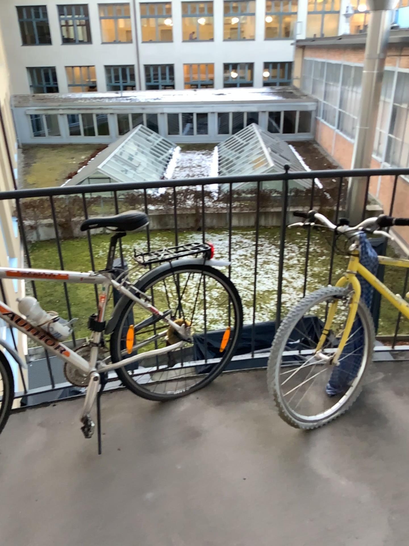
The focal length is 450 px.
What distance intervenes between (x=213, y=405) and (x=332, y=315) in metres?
0.69

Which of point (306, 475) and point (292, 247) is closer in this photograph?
point (306, 475)

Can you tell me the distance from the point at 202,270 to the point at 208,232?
18 centimetres

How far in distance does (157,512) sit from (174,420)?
45 cm

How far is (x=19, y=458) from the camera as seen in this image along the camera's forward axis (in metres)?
1.85

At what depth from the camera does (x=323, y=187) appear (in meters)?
2.08

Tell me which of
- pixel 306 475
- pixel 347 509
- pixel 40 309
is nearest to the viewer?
pixel 347 509

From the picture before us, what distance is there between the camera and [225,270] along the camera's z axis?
2.12 m

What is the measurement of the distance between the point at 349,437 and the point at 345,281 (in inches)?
26.6

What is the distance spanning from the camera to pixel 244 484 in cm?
173

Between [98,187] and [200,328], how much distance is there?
0.83 meters

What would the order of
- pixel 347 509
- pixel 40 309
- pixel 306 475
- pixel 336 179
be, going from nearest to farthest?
1. pixel 347 509
2. pixel 306 475
3. pixel 40 309
4. pixel 336 179

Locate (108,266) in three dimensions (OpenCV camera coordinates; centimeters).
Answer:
(-40, 0, 187)

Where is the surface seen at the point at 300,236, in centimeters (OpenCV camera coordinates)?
(49, -15, 226)

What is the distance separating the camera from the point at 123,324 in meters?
1.96

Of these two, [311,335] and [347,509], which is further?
[311,335]

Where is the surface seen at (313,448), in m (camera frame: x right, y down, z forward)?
(0.46, 0.76, 1.88)

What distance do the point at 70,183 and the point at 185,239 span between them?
56 centimetres

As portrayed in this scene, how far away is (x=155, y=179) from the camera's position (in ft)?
6.41

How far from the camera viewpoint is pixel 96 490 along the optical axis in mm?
1708

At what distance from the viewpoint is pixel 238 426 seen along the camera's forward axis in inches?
78.6

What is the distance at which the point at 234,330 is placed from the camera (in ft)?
7.40

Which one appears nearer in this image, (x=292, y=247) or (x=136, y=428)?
(x=136, y=428)
